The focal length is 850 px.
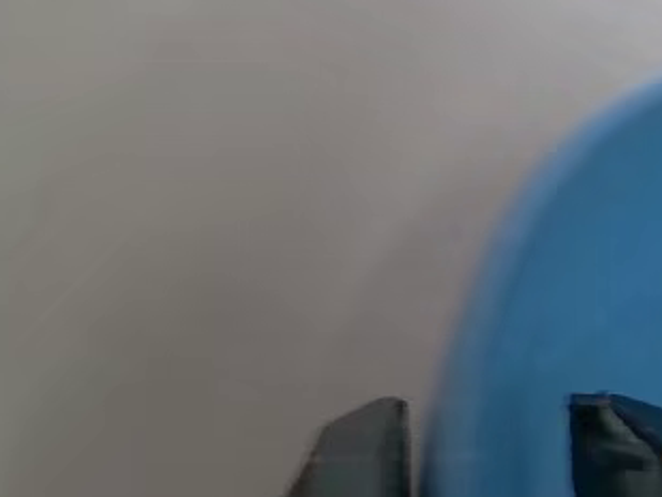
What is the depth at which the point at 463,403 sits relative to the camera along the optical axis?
0.083 metres

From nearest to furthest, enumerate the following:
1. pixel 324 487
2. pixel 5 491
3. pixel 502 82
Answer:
pixel 324 487 < pixel 5 491 < pixel 502 82

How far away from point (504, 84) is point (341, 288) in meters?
0.062

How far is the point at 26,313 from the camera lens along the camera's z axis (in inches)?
5.28

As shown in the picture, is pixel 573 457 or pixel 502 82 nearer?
pixel 573 457

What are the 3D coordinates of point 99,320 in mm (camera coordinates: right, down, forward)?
(-36, 11, 134)

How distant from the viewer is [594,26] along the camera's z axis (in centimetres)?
19.1

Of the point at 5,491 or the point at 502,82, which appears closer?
the point at 5,491

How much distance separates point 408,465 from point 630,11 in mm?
152

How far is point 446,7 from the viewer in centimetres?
18.3

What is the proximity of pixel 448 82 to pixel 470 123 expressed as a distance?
0.010 m

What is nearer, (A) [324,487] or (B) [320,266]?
(A) [324,487]

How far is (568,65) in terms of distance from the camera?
18.4cm

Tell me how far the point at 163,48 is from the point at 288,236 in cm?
4.4

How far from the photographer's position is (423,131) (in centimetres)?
16.5

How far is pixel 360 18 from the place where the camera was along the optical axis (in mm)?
176

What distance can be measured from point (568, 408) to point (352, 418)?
22 mm

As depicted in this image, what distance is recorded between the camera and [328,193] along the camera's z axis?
0.506ft

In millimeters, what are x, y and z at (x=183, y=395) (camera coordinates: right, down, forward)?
(-22, 23, 130)

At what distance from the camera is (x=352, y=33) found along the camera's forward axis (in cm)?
17.4

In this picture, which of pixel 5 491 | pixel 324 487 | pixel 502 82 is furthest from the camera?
pixel 502 82

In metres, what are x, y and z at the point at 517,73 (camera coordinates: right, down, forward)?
(0.040, -0.037, 0.179)
